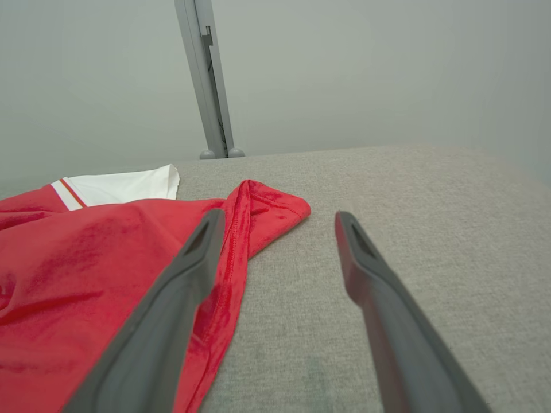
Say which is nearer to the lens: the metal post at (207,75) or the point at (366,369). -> The point at (366,369)
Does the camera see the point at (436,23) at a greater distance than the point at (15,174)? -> Nope
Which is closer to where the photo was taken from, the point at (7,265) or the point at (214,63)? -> The point at (7,265)
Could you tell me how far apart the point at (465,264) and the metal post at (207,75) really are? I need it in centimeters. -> 57.7 centimeters
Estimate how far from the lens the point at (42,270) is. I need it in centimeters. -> 19.1 centimeters
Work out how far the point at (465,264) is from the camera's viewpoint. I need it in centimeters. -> 20.7 centimeters
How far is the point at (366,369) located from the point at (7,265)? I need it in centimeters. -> 24.1 centimeters
